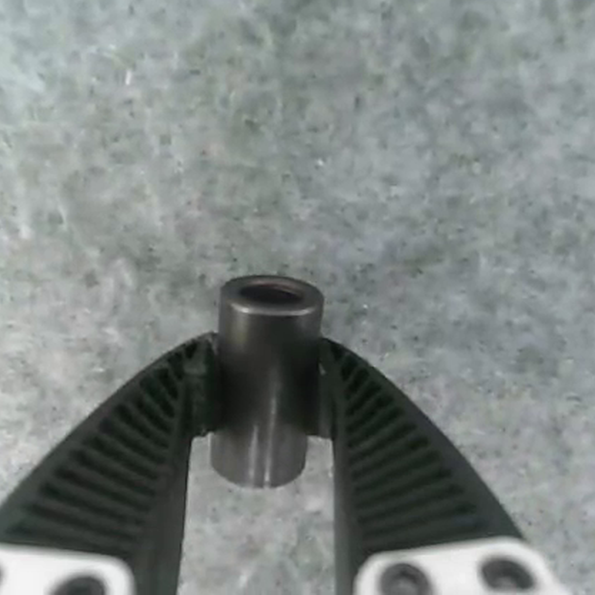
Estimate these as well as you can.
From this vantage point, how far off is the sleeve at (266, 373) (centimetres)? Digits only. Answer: 11.1
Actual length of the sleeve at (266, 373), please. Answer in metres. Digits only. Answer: 0.039
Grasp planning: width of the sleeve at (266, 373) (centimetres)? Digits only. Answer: 1.7
